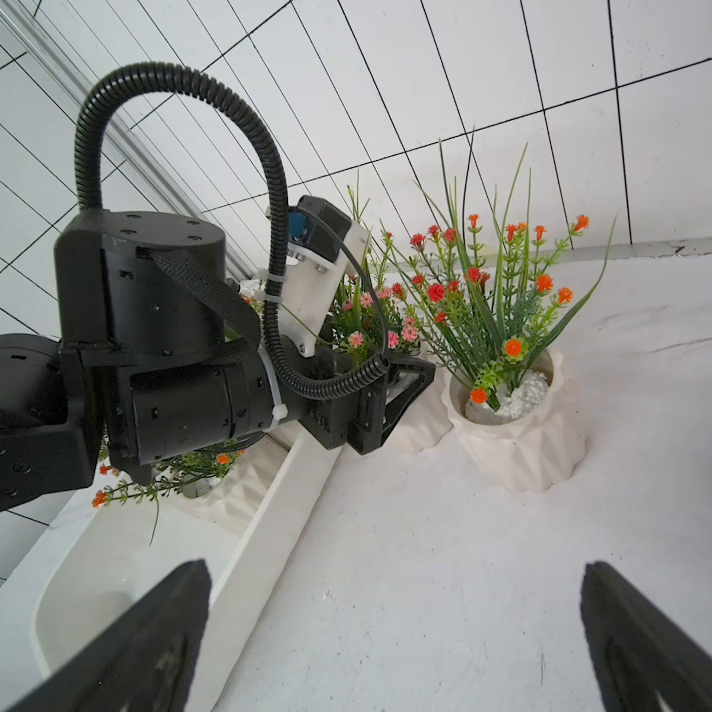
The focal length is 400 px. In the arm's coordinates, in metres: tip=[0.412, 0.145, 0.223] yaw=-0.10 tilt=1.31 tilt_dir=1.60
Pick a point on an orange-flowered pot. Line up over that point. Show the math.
Orange-flowered pot: at (518, 432)
Where the gripper would land: below the picture
Gap right in the picture ≈ 0.025 m
Gap up in the picture ≈ 0.116 m
Picture right, in the arm's axes = (cos(yaw), sin(yaw)) = (cos(-0.10), sin(-0.10)) = (0.995, -0.100)
Picture up, in the arm's axes = (-sin(yaw), cos(yaw)) = (0.100, 0.995)
Move = gap right × picture right + gap up × picture up = 0.025 × (0.995, -0.100) + 0.116 × (0.100, 0.995) = (0.036, 0.113) m
New position = tip + move = (0.412, 0.145) + (0.036, 0.113) = (0.448, 0.258) m
Length of the move = √(0.036² + 0.113²) = 0.119 m
Already lined up (within 0.02 m)? 0.119 ≥ 0.02, so no
